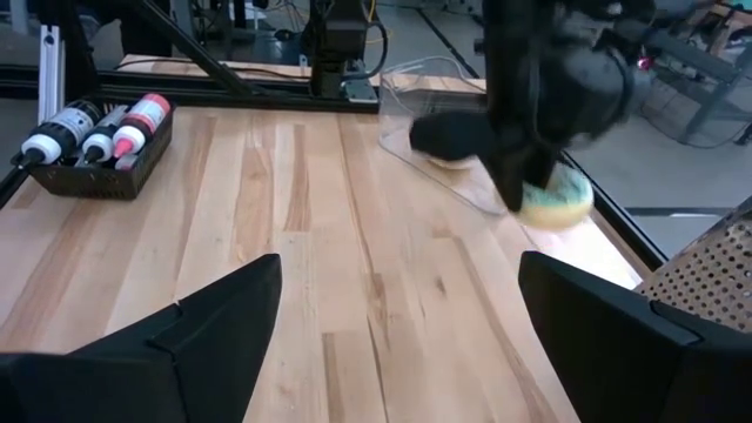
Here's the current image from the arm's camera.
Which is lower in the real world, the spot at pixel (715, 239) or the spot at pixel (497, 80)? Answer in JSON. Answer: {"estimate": "spot at pixel (715, 239)"}
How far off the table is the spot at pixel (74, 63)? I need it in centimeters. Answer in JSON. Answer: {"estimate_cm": 6.1}
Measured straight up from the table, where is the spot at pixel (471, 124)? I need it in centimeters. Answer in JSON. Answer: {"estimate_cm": 19.3}
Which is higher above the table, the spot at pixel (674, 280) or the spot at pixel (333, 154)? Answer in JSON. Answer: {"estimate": "spot at pixel (674, 280)"}
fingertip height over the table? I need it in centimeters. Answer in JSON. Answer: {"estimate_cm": 23.1}
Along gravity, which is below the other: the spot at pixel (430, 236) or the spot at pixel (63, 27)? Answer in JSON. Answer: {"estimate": "spot at pixel (430, 236)"}
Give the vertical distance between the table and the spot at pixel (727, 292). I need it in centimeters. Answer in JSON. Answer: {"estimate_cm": 12.5}
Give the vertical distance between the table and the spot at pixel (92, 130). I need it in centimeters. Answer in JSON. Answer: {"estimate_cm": 5.7}
